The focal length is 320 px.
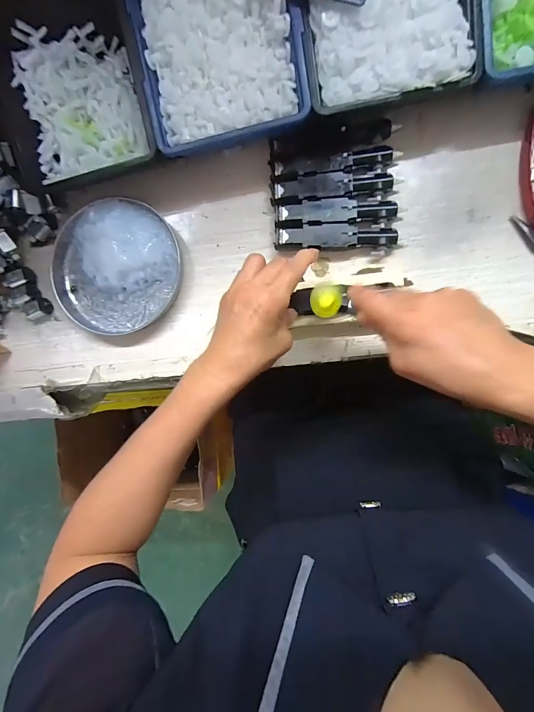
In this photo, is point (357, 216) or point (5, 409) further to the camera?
point (5, 409)

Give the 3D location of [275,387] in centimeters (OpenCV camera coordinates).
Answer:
(1.0, 3.8, 39.7)

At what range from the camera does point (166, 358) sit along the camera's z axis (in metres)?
0.36

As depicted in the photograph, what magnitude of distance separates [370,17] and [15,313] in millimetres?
458

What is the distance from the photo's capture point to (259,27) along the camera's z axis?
0.28 m

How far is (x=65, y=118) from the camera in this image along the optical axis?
0.34 metres

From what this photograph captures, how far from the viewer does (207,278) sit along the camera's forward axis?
0.36 m

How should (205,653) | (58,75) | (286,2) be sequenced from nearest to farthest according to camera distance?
(205,653) < (286,2) < (58,75)

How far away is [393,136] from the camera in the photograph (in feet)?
1.10

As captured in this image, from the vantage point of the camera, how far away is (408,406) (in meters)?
0.37

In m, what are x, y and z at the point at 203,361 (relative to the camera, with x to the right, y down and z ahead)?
(-0.053, 0.005, 0.271)

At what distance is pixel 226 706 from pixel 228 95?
0.43 metres

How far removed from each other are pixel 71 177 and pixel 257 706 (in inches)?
17.66

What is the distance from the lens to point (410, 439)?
1.185 ft

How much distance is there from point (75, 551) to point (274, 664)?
0.18 metres

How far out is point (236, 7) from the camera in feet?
0.91

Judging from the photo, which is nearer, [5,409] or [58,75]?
[58,75]

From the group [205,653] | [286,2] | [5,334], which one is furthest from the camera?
[5,334]

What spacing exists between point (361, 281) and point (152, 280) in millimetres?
225

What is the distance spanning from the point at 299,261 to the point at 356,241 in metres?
0.09

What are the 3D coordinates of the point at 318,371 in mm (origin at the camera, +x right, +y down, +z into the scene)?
(64, 19, 397)

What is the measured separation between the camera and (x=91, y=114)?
1.120 feet
